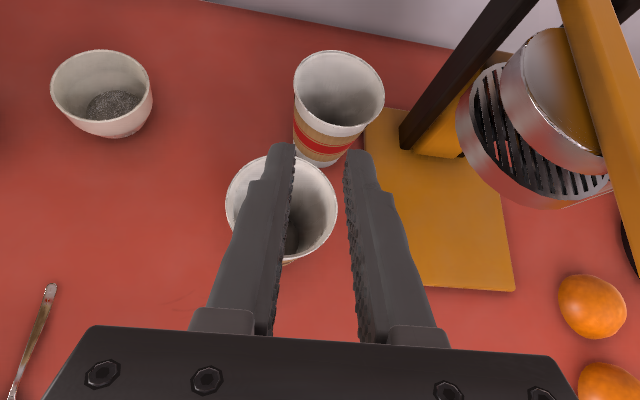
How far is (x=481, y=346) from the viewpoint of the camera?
1.304 ft

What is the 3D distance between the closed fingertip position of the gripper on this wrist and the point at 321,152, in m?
0.226

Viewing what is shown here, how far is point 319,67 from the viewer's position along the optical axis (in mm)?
373

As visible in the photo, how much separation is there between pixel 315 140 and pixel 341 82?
7.7 centimetres

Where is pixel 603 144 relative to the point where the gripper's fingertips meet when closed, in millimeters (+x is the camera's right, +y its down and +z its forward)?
(171, -16, 53)

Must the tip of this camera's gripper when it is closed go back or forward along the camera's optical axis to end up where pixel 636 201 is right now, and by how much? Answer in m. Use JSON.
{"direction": "forward", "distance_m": 0.030}

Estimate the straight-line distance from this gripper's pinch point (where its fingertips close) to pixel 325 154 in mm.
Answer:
230

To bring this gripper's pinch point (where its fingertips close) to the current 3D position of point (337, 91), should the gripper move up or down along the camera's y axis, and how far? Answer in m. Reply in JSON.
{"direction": "up", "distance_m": 0.104}

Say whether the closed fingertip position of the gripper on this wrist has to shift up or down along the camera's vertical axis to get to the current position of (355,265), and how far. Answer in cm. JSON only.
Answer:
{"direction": "down", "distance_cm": 3.7}

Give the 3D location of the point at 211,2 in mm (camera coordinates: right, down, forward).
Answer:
(-149, -272, 501)

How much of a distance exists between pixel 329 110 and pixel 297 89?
79 mm

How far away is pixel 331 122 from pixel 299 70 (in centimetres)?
10.9

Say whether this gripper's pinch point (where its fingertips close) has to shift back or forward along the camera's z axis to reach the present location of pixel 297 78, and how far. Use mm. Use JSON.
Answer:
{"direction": "forward", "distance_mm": 178}

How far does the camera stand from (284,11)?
1.684 feet

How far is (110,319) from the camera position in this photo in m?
0.335

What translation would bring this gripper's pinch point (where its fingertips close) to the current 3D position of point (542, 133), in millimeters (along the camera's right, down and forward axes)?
(143, -26, 66)

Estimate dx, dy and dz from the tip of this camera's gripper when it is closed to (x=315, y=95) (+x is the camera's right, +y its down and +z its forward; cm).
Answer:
(-0.5, -10.0, 24.2)

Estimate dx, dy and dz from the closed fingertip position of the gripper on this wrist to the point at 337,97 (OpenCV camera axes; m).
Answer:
(0.020, -0.099, 0.246)

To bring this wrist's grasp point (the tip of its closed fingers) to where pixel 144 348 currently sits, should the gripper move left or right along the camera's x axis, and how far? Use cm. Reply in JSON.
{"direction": "left", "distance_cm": 2.8}

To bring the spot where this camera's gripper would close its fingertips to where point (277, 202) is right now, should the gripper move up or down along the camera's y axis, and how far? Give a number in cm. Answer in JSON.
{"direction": "down", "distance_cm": 1.8}
